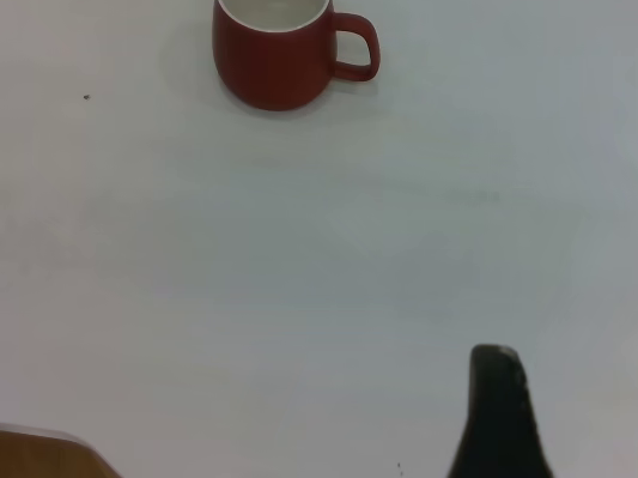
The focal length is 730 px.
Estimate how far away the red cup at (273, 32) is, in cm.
55.9
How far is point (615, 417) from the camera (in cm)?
46.6
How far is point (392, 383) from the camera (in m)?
0.465
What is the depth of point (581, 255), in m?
0.522
